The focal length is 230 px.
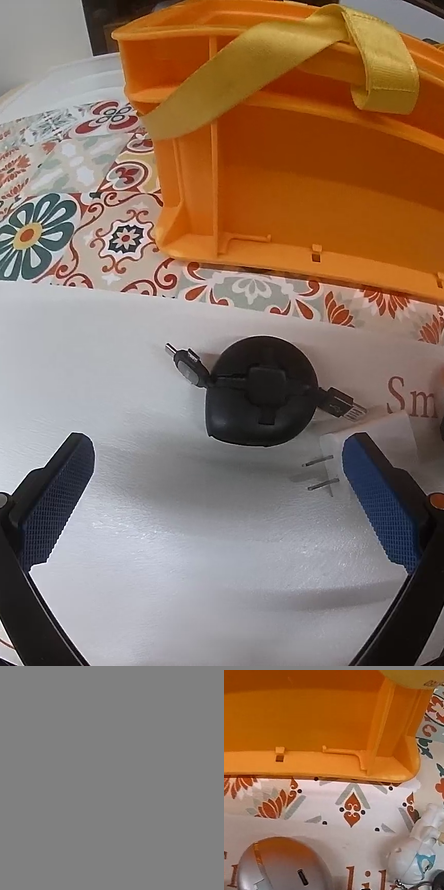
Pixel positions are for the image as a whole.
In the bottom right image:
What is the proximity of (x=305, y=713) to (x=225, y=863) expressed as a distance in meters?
0.110

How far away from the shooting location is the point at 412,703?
12.1 cm

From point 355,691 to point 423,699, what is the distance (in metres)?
0.048

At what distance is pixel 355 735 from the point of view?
14.8cm

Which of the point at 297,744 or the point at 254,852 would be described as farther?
the point at 297,744

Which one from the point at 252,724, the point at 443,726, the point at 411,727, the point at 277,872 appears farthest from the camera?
the point at 443,726

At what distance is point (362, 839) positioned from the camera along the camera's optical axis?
0.152 meters

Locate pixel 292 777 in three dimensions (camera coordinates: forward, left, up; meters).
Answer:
(0.173, 0.031, 0.002)

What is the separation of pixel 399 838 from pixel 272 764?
0.102 metres

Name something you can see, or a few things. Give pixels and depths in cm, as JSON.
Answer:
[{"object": "silver egg-shaped case", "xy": [286, 889], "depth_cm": 10.6}]

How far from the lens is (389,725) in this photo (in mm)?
133

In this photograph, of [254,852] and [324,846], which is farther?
[324,846]

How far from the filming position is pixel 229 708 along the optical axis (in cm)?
12.6

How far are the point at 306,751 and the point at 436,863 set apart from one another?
12.0cm

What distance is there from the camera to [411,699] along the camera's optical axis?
0.117 metres

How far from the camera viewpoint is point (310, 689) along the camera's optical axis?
117 mm

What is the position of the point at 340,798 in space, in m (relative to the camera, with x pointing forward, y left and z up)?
(0.166, -0.005, -0.013)

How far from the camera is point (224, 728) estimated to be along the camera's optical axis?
5.54 inches
